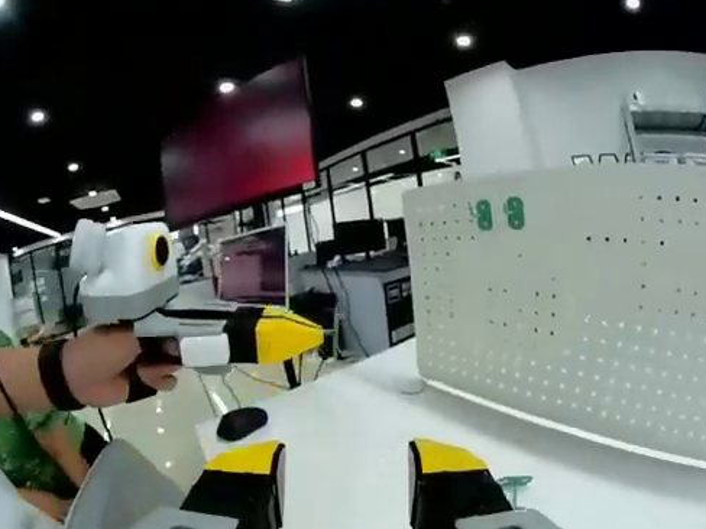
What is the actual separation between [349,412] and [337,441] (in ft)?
0.268

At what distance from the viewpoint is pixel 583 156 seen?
6.382 feet

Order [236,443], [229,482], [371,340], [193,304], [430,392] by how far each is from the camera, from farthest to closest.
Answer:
[371,340] → [430,392] → [236,443] → [193,304] → [229,482]

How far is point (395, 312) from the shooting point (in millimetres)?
2436

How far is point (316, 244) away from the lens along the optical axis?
309.9cm

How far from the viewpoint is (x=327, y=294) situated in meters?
2.711

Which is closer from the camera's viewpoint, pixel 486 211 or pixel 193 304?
pixel 193 304

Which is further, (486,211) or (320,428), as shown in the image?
(320,428)

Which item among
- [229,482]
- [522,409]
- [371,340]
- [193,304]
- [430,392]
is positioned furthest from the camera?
[371,340]

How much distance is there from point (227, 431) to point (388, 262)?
2.443 m

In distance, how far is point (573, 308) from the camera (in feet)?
1.046

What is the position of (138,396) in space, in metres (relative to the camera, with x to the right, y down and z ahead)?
(-0.173, 0.101, 0.183)

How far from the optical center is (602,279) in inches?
11.09

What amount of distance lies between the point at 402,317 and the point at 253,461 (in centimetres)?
248.0

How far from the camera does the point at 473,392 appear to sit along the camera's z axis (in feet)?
1.535

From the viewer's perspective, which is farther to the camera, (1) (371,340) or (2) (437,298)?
(1) (371,340)

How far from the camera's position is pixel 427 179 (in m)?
3.942

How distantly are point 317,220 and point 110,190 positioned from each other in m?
3.924

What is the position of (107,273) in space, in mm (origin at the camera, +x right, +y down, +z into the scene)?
(-162, 1, 155)

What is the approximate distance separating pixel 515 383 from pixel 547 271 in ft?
0.604

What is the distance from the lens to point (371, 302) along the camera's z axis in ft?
8.068

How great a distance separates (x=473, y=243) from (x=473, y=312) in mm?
110

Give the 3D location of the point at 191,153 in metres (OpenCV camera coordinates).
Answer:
(-0.480, -0.349, 0.792)
